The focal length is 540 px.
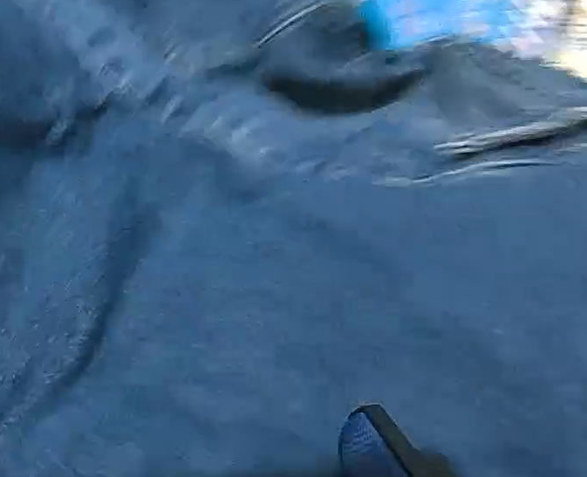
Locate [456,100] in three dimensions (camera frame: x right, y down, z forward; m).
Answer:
(0.070, -0.056, 0.211)

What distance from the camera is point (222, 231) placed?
0.525 feet

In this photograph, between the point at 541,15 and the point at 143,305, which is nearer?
the point at 143,305

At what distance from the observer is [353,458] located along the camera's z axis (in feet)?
0.360

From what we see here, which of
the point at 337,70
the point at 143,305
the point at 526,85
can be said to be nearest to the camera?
the point at 143,305

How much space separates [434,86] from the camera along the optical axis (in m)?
0.214

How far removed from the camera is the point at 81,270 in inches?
5.64

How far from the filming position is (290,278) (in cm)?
15.1

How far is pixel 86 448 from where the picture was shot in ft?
0.385

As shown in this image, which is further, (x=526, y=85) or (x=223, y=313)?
(x=526, y=85)

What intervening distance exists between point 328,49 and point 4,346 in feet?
0.611

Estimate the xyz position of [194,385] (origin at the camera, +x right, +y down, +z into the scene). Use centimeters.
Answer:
(-2.4, 3.7, 13.0)

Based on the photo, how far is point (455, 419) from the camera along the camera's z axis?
12.5 cm

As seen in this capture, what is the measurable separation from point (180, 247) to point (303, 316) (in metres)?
0.042

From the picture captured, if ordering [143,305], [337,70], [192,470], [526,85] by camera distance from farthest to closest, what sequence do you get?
[337,70] > [526,85] > [143,305] > [192,470]

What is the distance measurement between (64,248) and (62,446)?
58 millimetres

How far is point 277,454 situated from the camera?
11.9cm

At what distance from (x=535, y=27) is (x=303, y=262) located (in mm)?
179

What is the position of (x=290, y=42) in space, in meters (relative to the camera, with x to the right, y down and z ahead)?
(0.002, -0.091, 0.242)

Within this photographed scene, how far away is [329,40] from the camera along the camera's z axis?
0.240 meters

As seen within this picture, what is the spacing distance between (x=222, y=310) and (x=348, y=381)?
39mm

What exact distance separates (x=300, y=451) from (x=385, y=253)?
0.063 m

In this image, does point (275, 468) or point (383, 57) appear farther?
point (383, 57)
